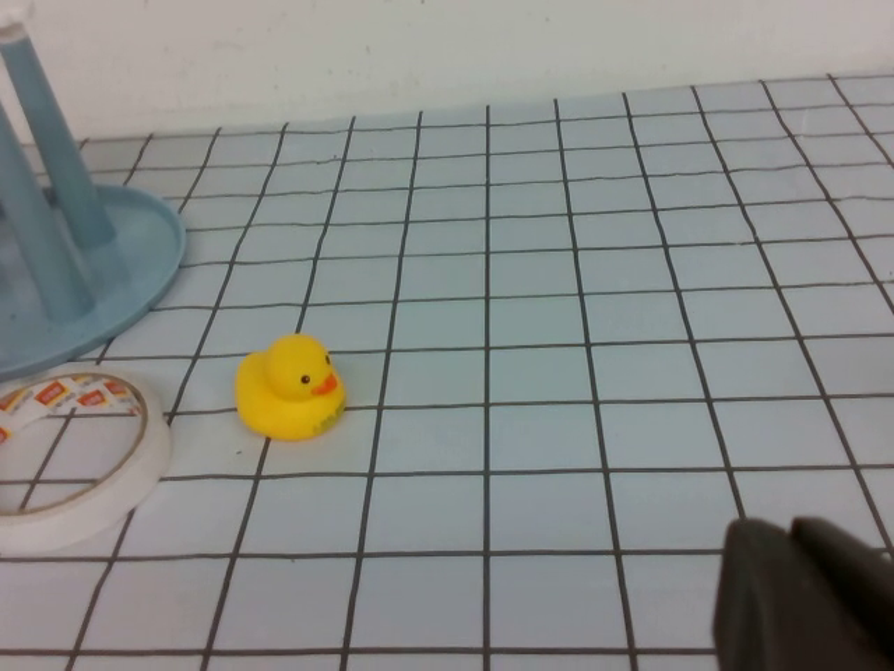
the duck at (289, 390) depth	32.8 centimeters
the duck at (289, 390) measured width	4.2 centimeters
